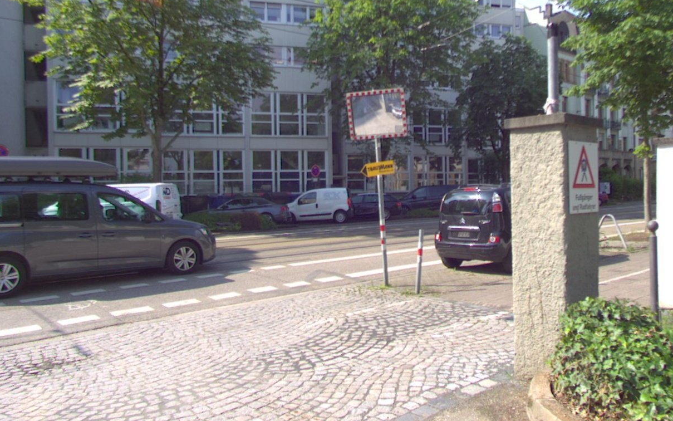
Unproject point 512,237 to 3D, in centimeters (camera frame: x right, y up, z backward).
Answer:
(307, -45, -954)

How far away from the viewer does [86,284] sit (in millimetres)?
9247

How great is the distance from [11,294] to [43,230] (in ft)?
3.31

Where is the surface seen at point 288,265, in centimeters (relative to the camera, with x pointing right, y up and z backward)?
(-94, -104, -1104)

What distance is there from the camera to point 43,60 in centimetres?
3500

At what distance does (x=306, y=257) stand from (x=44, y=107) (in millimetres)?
33215

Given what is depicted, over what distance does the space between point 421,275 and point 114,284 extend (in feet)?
17.2

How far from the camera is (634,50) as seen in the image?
54.5 feet

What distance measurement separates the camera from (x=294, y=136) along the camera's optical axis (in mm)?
36100

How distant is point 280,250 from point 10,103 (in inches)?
885

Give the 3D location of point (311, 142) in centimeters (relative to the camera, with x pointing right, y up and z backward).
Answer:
(-162, 431, -3638)

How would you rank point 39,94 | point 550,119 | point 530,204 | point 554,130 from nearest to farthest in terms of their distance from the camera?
point 530,204 → point 39,94 → point 550,119 → point 554,130

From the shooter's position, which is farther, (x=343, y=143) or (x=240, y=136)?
(x=343, y=143)

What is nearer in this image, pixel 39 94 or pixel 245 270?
pixel 245 270

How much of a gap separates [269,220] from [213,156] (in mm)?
18669

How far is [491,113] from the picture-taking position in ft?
120

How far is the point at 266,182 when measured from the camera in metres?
36.0

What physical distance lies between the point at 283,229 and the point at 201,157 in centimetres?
2055

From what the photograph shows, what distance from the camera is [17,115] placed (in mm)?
30053

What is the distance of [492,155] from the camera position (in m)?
46.5

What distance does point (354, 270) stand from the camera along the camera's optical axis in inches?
407

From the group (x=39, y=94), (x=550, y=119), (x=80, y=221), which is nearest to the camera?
(x=80, y=221)

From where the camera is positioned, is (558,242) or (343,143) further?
(343,143)
